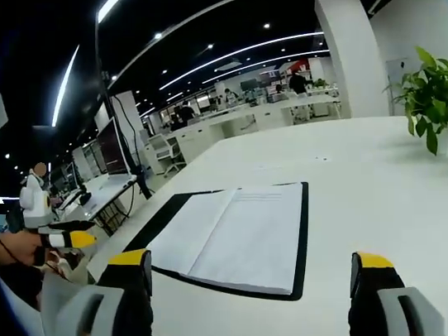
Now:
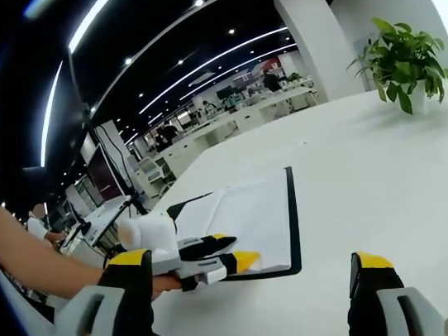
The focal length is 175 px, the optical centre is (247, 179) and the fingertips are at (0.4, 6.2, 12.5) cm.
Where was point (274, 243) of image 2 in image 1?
[279, 263]
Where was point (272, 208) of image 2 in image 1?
[282, 225]
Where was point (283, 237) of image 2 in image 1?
[289, 258]
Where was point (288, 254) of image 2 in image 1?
[291, 278]
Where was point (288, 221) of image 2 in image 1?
[297, 242]
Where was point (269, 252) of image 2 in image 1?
[273, 272]
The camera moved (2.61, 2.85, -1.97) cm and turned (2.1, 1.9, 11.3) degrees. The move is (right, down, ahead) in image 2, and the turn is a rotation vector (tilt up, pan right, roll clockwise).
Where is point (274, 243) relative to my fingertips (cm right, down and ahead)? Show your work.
Match in image 1: (279, 263)
Lens distortion: too large to triangulate
Estimated depth ~ 26.9 cm
Right of the camera ~ 4.4 cm
Down from the camera ~ 10.5 cm
From the fingertips = (right, down, depth) - fingertips = (4.4, 10.5, 26.9) - (0.4, 6.2, 12.5) = (4.0, 4.3, 14.4) cm
Would closing now pinch that exact spot? no
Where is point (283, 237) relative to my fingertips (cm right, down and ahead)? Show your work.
Match in image 1: (289, 258)
Lens distortion: too large to triangulate
Estimated depth ~ 27.3 cm
Right of the camera ~ 5.9 cm
Down from the camera ~ 9.5 cm
From the fingertips = (right, down, depth) - fingertips = (5.9, 9.5, 27.3) - (0.4, 6.2, 12.5) = (5.5, 3.3, 14.8) cm
Would closing now pinch that exact spot? no
